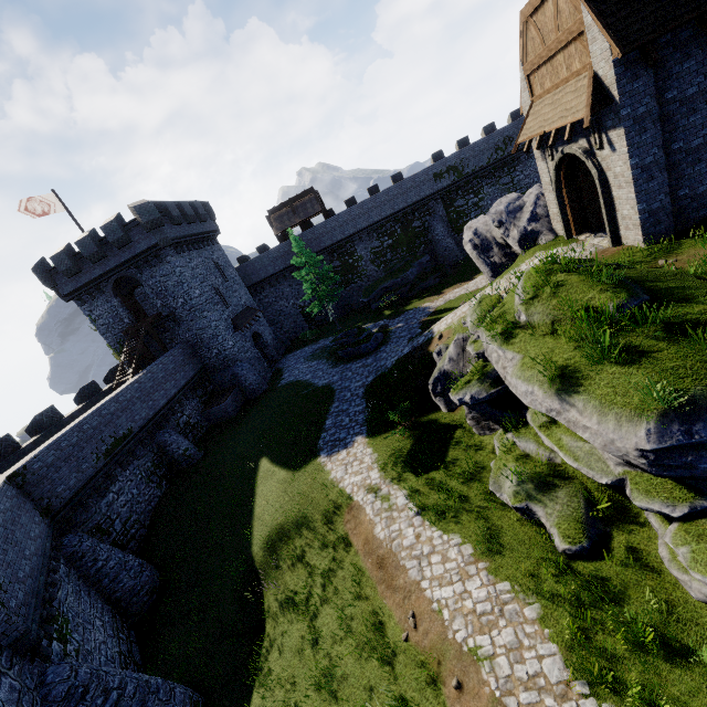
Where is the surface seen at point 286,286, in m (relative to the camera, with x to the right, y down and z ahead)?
(-8.04, -8.04, 42.50)

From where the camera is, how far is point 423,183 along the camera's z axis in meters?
37.2

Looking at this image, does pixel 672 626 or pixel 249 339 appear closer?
pixel 672 626

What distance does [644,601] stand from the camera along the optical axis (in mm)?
7414

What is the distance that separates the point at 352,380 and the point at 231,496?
990 centimetres

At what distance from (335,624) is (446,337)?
1283 centimetres

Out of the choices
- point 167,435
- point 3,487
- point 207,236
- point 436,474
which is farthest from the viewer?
point 207,236

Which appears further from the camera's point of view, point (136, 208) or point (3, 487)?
point (136, 208)

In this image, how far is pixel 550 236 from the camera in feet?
58.5

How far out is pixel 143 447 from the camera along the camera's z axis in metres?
22.4

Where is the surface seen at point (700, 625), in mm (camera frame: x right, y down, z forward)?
(6611, 5182, 6727)

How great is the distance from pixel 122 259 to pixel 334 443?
891 inches

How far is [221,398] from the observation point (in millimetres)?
29672

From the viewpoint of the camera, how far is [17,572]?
35.6 ft

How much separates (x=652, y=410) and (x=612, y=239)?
10.2m

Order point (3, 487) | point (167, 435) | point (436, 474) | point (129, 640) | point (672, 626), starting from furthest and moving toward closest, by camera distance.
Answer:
1. point (167, 435)
2. point (129, 640)
3. point (3, 487)
4. point (436, 474)
5. point (672, 626)

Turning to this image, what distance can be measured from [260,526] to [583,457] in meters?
13.7

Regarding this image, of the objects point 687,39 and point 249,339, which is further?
point 249,339

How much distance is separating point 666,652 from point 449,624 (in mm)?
4277

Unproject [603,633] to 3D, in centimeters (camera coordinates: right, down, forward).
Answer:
(515, 576, 727)

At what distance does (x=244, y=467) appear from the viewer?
2094 cm

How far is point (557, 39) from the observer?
1216 cm

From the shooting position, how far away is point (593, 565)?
8.38 meters
